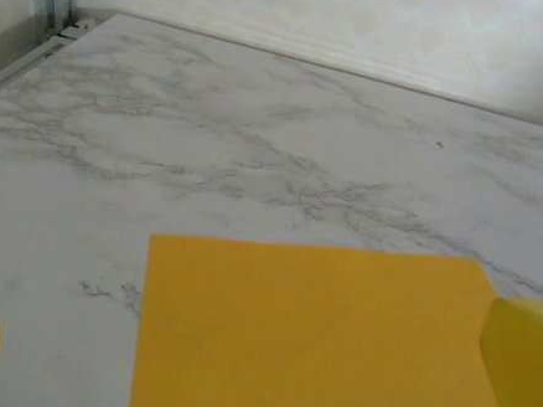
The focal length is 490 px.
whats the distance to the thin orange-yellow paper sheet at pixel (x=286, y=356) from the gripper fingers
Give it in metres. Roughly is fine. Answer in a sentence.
Distance from the claw tips to the thin orange-yellow paper sheet at pixel (x=286, y=356) is estimated at 0.14 m.
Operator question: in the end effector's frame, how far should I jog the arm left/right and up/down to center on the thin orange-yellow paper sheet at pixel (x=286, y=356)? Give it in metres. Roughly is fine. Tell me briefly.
You'd move 0.02 m to the right and 0.11 m down.
